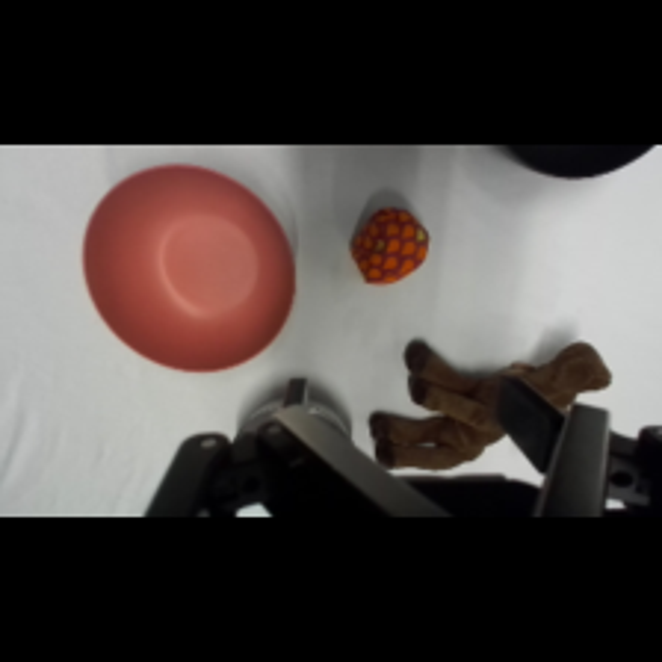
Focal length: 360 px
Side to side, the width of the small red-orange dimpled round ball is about 7 centimetres.
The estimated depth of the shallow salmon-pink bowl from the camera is 35 centimetres.
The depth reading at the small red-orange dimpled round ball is 31 centimetres.
